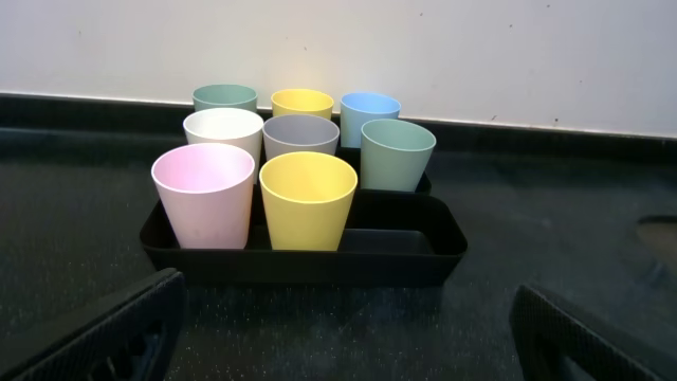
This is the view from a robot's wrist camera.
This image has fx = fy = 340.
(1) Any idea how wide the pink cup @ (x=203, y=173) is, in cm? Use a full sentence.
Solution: The width across the pink cup @ (x=203, y=173) works out to 6.4cm.
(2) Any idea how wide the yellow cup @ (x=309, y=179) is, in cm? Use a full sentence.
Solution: The width across the yellow cup @ (x=309, y=179) works out to 6.4cm.
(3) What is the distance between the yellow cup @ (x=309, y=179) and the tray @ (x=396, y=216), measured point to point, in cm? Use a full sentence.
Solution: The distance from the yellow cup @ (x=309, y=179) to the tray @ (x=396, y=216) is 10.4cm.
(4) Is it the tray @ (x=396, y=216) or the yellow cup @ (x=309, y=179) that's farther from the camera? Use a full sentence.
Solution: From the camera's viewpoint, the farther of the tray @ (x=396, y=216) and the yellow cup @ (x=309, y=179) is the tray.
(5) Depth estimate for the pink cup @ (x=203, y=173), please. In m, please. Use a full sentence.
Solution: The distance between the lens and the pink cup @ (x=203, y=173) is 0.289m.
